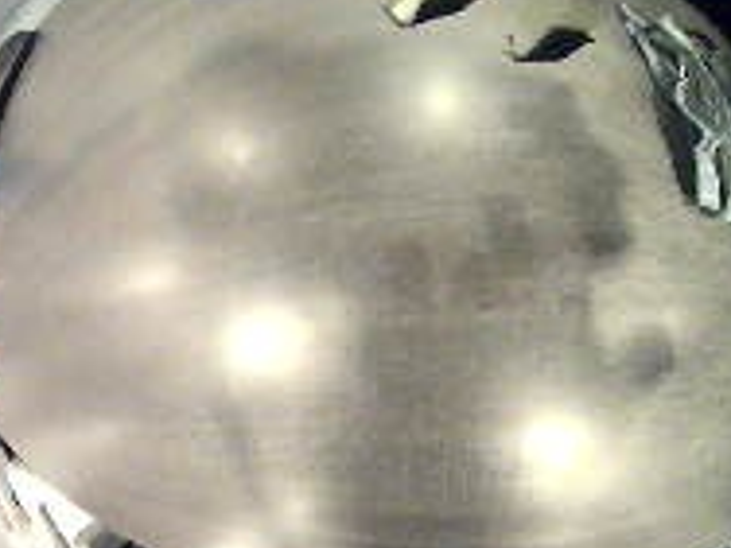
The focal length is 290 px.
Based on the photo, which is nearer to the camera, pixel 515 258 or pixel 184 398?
pixel 515 258

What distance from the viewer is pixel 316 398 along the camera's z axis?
0.456 ft

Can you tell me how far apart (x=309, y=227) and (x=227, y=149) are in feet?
0.24

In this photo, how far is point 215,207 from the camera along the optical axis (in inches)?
6.14

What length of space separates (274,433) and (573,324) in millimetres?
167

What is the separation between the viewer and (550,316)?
12.4 cm

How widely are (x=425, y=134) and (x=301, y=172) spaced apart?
0.06 m

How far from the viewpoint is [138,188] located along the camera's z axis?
0.17 metres

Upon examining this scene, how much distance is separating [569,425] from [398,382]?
9.2 centimetres

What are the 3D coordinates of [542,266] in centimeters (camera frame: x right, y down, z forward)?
(8.0, -0.8, 12.7)

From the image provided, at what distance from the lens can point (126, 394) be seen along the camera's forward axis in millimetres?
164

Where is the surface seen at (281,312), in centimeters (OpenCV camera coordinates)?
(-4.3, 1.9, 14.5)

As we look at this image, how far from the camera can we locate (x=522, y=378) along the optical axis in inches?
4.88

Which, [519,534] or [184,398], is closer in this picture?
[519,534]

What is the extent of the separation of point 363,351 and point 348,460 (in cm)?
6.2

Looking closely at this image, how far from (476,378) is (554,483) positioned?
78 millimetres

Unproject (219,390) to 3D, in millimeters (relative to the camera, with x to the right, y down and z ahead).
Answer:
(-87, 66, 149)

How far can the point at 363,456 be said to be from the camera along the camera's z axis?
132 mm

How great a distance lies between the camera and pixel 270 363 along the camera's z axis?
14.5 cm

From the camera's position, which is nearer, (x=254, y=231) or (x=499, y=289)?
(x=499, y=289)

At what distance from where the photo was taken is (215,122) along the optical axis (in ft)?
0.53
